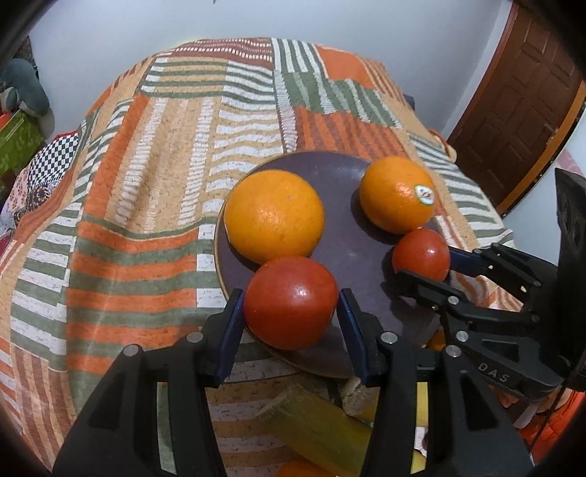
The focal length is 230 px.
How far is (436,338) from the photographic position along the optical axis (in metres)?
0.125

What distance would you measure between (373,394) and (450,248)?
12.5 cm

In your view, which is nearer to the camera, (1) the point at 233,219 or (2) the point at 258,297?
(2) the point at 258,297

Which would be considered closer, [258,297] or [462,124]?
[258,297]

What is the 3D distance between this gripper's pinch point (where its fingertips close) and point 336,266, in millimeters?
50

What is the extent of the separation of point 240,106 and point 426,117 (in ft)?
6.300

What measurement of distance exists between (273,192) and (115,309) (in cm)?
14.1

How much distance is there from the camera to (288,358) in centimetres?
11.7

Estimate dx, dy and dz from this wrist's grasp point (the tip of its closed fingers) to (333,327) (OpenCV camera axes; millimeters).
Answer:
(27, 26, 10)

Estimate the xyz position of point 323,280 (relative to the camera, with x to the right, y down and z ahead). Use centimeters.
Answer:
(1.4, 2.1, 10.4)

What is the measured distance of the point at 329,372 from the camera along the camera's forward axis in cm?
11.6

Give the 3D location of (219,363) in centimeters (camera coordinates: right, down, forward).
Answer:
(-2.5, 4.3, 6.5)

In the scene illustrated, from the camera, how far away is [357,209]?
197mm

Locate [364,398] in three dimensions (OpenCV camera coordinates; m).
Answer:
(0.036, 0.082, 0.088)

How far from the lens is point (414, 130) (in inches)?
13.39

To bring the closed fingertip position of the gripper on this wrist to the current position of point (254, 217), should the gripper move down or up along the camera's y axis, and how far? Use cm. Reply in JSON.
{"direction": "up", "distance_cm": 4.6}

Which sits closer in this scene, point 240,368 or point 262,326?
point 262,326

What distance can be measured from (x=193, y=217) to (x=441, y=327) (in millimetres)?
211

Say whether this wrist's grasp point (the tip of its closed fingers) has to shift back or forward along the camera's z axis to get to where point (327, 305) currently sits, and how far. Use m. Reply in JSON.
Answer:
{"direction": "back", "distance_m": 0.031}

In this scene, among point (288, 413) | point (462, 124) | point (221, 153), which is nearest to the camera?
point (288, 413)

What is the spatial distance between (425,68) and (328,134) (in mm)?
1595

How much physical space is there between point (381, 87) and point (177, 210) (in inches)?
18.34

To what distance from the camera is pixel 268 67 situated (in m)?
0.299

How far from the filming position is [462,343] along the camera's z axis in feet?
0.251

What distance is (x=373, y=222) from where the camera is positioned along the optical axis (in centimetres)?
17.6

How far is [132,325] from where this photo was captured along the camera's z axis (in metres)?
0.116

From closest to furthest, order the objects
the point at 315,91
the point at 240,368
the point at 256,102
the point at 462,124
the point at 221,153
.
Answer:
the point at 240,368
the point at 221,153
the point at 256,102
the point at 315,91
the point at 462,124
